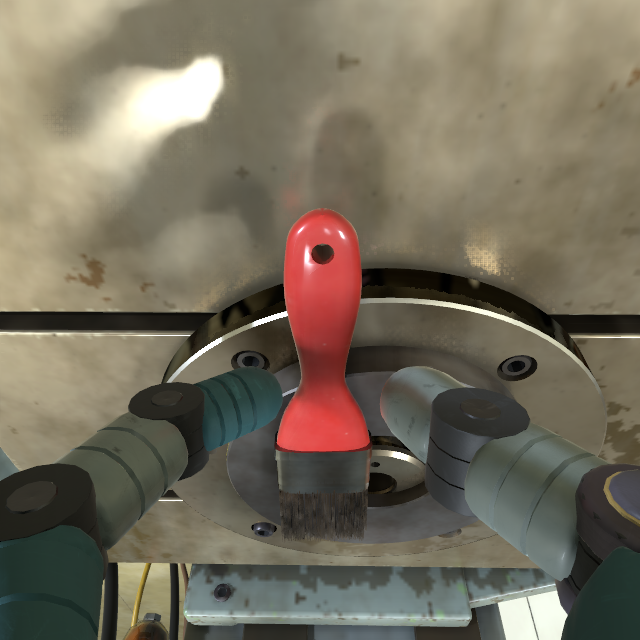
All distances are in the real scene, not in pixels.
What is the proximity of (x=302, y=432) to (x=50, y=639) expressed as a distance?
0.157 metres

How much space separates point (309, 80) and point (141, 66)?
6.6cm

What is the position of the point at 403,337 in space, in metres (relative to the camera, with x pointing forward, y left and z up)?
(0.247, -0.042, -0.009)

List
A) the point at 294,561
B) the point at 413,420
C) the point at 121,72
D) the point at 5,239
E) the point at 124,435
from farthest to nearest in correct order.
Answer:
the point at 294,561
the point at 5,239
the point at 121,72
the point at 413,420
the point at 124,435

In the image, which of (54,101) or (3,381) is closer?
(54,101)

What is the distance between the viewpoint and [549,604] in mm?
2324

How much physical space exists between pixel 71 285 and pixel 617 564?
0.880 feet

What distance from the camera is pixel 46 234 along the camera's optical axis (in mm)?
246

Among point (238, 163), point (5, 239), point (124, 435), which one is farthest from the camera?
point (5, 239)

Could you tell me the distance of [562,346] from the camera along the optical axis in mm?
250

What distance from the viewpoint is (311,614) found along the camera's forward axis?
0.512 metres

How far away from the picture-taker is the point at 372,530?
0.339 meters

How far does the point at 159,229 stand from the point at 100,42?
8.3 cm

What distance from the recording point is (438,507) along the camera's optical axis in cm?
31.7

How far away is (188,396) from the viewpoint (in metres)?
0.173

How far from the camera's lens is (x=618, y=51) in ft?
0.612

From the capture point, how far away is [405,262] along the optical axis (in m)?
0.254

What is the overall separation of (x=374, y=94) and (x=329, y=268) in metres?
0.076

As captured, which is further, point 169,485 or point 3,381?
point 3,381

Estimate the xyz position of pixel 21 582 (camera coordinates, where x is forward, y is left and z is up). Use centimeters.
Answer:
(9.9, 6.0, -5.3)

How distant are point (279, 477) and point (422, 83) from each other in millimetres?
204

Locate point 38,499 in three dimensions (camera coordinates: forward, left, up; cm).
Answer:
(12.2, 7.0, -4.5)

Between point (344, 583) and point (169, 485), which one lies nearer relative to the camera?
point (169, 485)
